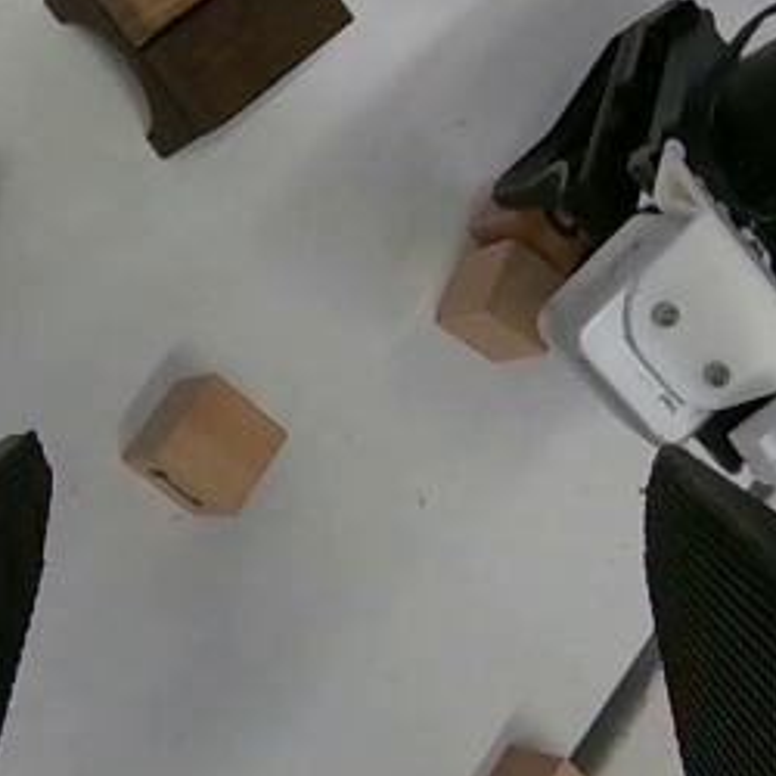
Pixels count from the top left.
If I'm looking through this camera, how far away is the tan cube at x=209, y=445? Depth: 13.5 inches.
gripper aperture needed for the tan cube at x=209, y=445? Best guess: 1.5 inches.
